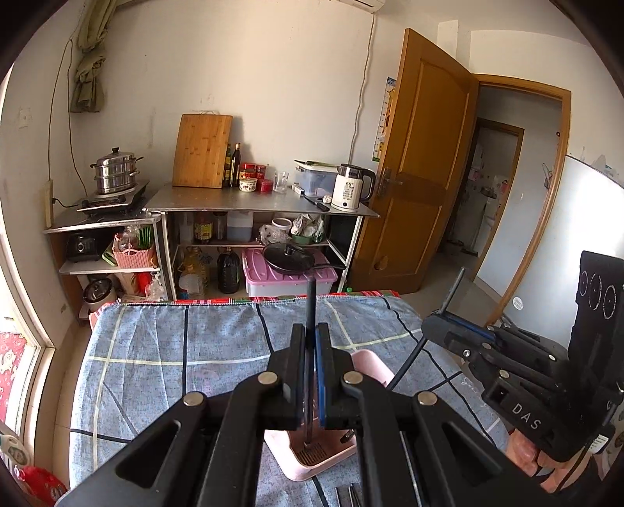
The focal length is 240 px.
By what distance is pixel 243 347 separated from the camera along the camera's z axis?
41.8cm

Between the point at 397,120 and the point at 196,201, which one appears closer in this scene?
the point at 196,201

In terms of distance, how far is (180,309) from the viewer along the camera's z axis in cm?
45.5

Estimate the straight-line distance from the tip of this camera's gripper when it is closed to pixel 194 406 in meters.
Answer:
0.079

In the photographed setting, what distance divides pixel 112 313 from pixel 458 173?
2.045m

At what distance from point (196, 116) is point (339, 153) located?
94.9 centimetres

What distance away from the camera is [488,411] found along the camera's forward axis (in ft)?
1.070

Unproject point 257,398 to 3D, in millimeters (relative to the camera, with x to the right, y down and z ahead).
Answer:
(-17, 43, 69)

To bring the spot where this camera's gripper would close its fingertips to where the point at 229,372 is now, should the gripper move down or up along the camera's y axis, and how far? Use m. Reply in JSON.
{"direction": "down", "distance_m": 0.142}

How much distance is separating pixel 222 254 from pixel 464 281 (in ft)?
8.569

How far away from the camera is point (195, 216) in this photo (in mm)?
1264

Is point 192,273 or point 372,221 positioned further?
point 372,221

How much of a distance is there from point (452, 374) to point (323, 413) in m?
0.501

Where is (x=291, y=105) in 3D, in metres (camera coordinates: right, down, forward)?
(-0.101, -0.983, 1.213)

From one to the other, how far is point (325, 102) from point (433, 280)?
198.5 centimetres

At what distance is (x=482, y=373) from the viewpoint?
0.097 m

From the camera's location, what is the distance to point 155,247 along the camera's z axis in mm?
979

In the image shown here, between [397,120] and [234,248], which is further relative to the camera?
[234,248]

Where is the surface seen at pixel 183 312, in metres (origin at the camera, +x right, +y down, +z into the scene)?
(-0.263, 0.093, 0.450)

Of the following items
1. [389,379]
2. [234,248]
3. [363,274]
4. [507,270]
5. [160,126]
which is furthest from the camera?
[507,270]

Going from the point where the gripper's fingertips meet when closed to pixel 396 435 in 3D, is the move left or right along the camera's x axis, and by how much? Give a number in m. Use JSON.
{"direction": "right", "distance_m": 0.024}

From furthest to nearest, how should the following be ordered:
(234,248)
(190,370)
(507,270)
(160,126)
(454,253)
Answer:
1. (454,253)
2. (507,270)
3. (234,248)
4. (160,126)
5. (190,370)

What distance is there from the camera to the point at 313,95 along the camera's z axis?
1.208 meters

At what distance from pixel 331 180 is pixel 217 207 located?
2.183ft

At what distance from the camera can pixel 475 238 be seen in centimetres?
329.8

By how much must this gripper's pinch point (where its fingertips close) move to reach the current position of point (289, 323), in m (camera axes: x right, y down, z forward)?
(-0.038, 0.080, 0.357)

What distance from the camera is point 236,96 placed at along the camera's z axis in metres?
1.085
